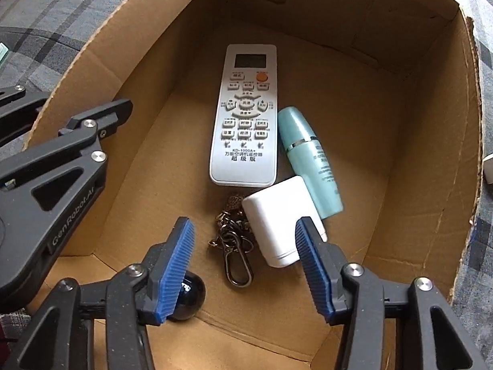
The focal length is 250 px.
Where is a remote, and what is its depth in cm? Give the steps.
Pixel: (244, 136)
Edge pixels: (216, 114), (276, 116)
Size in the image = √((276 - 216)² + (116 - 114)²) = 60 px
Actual size ≈ 4.6 cm
Depth = focal length × actual size / size in the image = 250 × 4.6 / 60 = 19.2 cm
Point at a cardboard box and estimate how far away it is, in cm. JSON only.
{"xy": [378, 60], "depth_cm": 20.8}
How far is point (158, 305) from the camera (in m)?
0.064
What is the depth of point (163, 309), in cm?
6.5
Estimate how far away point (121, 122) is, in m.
0.151
